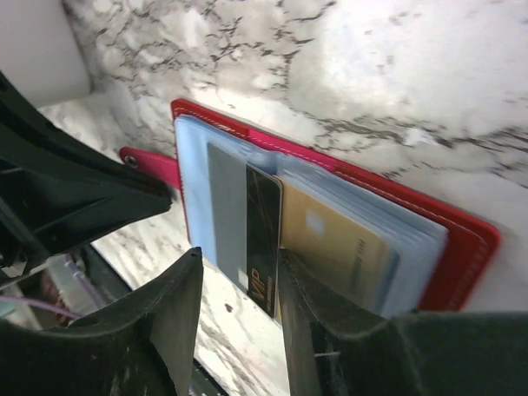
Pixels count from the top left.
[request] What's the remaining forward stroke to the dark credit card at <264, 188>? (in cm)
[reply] ~1.8 cm
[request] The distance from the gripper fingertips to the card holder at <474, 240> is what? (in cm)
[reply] ~8.7 cm
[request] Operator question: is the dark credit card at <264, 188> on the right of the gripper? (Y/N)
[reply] Y
